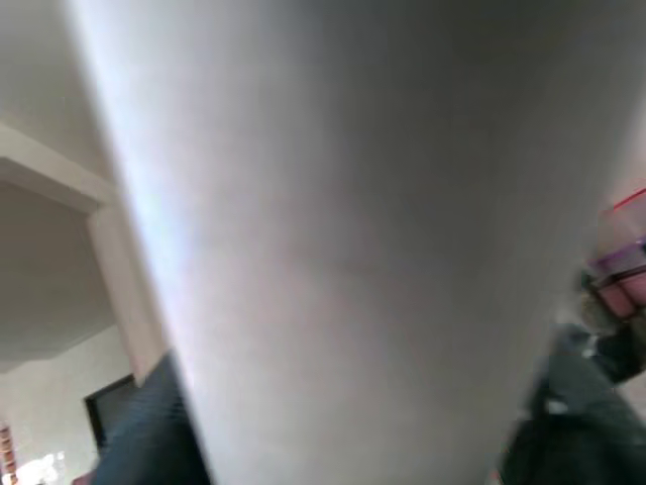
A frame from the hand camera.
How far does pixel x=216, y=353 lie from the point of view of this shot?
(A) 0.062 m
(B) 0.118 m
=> (A)
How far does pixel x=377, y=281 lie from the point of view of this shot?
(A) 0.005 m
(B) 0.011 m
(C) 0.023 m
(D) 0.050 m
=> (D)
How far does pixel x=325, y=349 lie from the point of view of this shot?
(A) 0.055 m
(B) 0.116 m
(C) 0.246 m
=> (A)
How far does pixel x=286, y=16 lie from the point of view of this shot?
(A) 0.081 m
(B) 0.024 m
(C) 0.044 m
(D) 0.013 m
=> (C)
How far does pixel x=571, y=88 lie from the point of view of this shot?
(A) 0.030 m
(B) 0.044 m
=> (B)
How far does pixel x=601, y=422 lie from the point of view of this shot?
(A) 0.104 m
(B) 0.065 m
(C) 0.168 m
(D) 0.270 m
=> (B)
